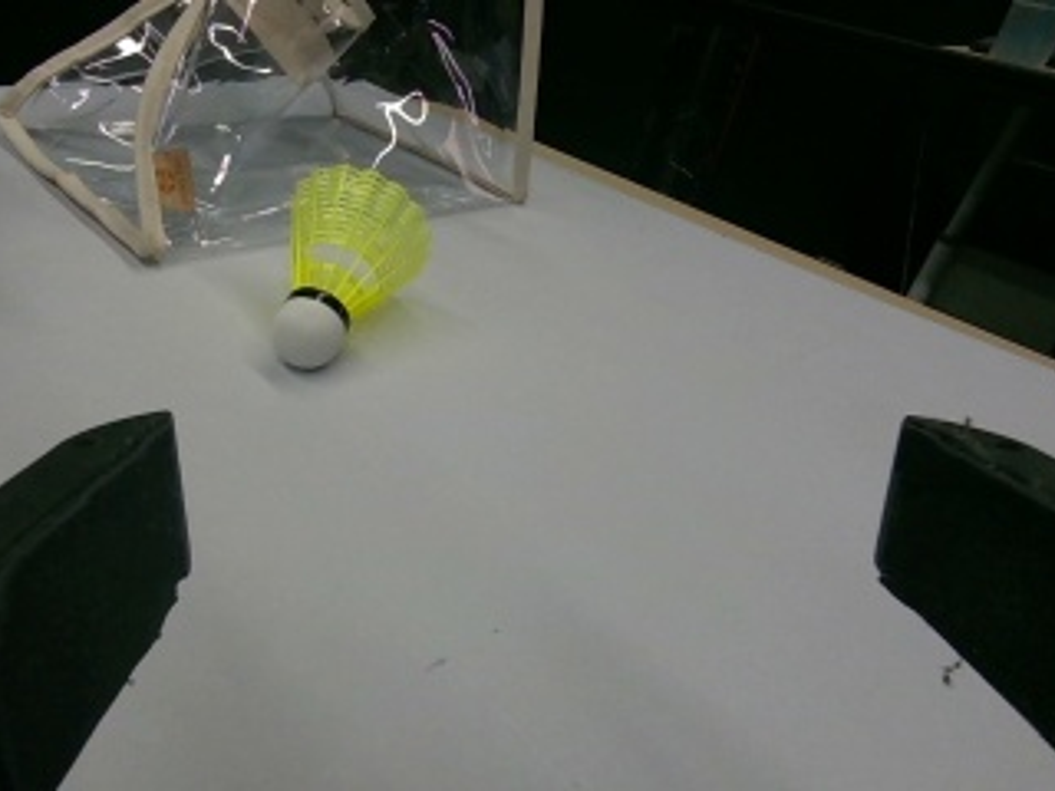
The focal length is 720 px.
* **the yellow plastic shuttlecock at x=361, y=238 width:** 5.0 cm
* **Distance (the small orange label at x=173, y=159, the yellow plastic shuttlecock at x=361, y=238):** 12.4 cm
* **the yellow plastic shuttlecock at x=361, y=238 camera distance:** 28.3 cm
